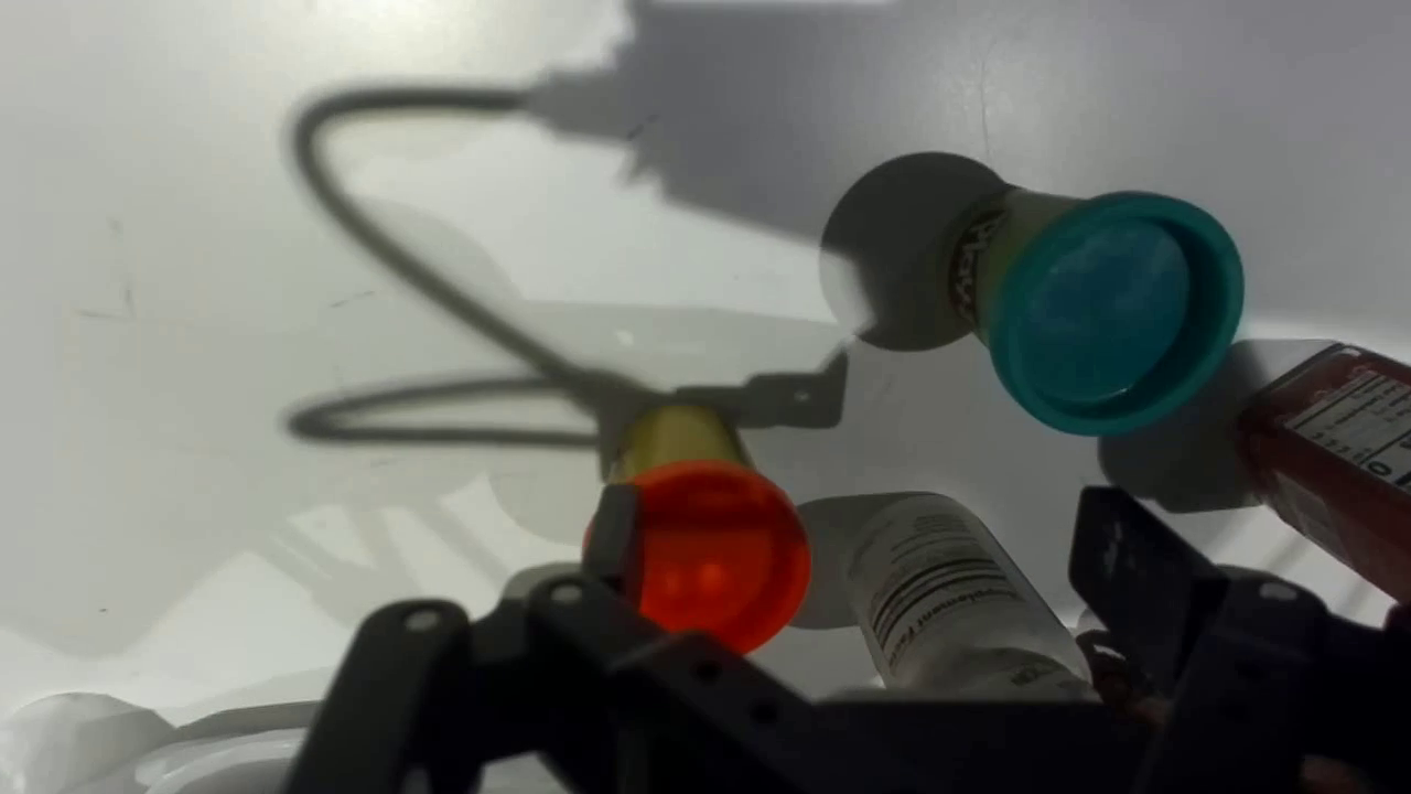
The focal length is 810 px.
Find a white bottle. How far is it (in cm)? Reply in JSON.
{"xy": [967, 635], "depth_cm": 18.6}
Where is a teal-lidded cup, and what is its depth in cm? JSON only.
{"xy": [1089, 282], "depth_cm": 16.4}
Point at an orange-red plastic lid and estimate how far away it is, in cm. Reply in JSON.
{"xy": [718, 519], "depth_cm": 17.4}
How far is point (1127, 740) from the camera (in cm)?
8.9
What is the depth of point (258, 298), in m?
0.20
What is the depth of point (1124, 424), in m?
0.17
